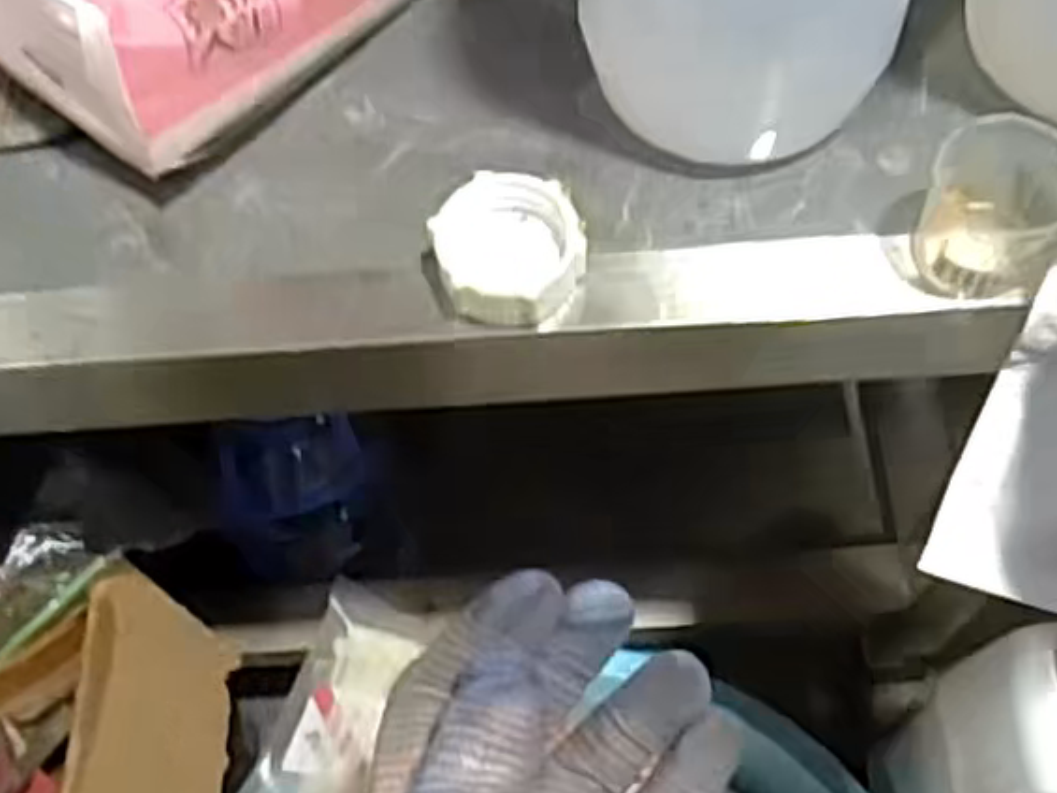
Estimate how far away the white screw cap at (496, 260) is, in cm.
32.0
